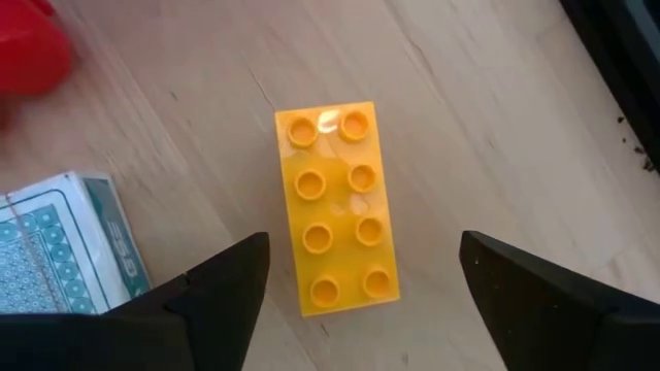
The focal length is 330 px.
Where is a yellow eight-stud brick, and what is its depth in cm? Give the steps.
Position in the image: (335, 206)
Edges: (323, 107), (351, 308)
Apparent span = √((351 - 323)² + (308 - 107)²) = 203 px
Real span ≈ 6.3 cm
Depth = focal length × real span / apparent span = 330 × 6.3 / 203 = 10.2 cm
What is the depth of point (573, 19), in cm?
13.4
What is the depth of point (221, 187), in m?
0.118
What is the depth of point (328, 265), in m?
0.102
